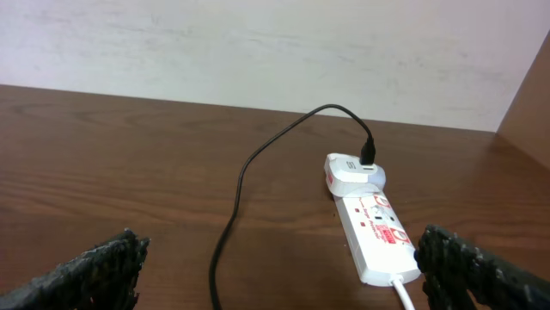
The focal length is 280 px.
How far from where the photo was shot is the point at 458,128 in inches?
25.15

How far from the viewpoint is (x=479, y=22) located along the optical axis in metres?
0.521

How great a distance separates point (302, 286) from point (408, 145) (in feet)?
1.267

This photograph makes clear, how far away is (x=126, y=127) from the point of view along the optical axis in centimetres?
49.1

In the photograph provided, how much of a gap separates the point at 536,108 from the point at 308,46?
1.527 ft

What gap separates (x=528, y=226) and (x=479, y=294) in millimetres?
427

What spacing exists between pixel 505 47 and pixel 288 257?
0.599m

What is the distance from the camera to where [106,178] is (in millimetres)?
372

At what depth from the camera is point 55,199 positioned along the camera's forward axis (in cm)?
33.0

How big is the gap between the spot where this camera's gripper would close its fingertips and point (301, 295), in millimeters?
194

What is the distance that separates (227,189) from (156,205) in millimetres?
90

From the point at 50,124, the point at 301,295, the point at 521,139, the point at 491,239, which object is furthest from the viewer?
the point at 521,139

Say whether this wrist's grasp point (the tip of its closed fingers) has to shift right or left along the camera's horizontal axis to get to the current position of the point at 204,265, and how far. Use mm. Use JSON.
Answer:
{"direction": "left", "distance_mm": 67}

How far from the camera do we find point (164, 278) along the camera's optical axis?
0.260 metres

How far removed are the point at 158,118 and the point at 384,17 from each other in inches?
18.34

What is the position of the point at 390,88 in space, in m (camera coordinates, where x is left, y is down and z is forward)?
(-0.251, -0.139, 0.589)

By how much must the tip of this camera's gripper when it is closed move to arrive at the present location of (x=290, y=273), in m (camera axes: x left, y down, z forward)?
(-0.019, 0.085, 0.185)

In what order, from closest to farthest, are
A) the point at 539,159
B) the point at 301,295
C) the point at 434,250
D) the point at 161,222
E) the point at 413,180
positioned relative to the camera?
the point at 434,250 < the point at 301,295 < the point at 161,222 < the point at 413,180 < the point at 539,159

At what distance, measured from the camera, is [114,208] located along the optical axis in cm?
32.7

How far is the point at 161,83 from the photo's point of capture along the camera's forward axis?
1.908 ft

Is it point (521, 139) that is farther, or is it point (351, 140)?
point (521, 139)

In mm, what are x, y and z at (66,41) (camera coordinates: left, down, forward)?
(400, -218, 537)

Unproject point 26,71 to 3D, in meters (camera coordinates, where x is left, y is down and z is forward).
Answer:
(0.506, -0.170, 0.568)

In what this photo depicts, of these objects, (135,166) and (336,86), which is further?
(336,86)

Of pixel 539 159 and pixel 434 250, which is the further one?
pixel 539 159

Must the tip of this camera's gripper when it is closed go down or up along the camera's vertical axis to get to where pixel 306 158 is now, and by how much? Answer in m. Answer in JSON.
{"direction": "up", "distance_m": 0.027}

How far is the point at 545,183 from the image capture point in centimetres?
47.2
